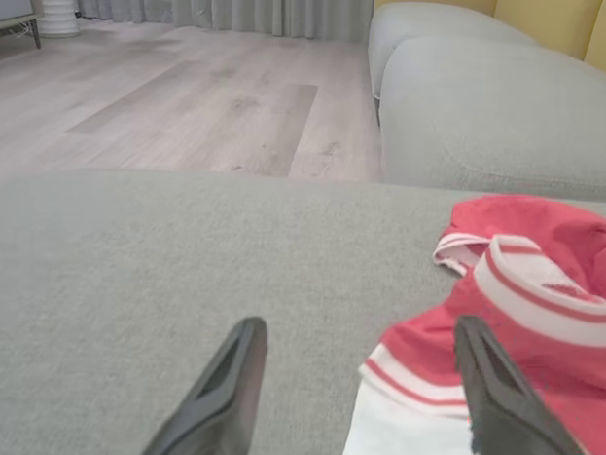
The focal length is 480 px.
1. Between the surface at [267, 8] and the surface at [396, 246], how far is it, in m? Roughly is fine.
About 3.59m.
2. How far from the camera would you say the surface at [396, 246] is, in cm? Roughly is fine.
The camera is 31cm from the surface at [396, 246].
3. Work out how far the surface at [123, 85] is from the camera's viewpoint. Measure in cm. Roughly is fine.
The surface at [123, 85] sits about 215cm away.
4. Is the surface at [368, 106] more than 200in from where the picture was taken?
No
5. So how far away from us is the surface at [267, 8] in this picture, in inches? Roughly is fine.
I'd estimate 140in.
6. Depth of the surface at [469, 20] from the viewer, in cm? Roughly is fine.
That's 186cm.
